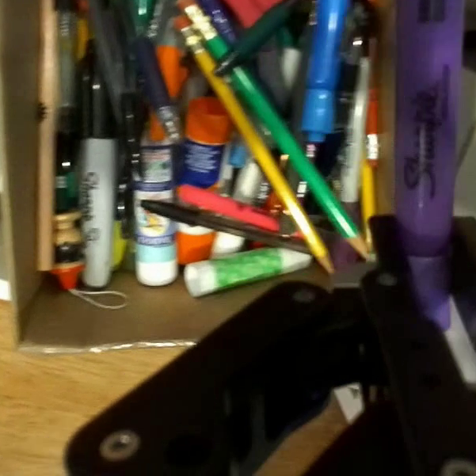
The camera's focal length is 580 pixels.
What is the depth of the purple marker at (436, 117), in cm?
15.0
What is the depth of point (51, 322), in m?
0.28
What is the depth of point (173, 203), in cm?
32.5
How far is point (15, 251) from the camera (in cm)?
26.3
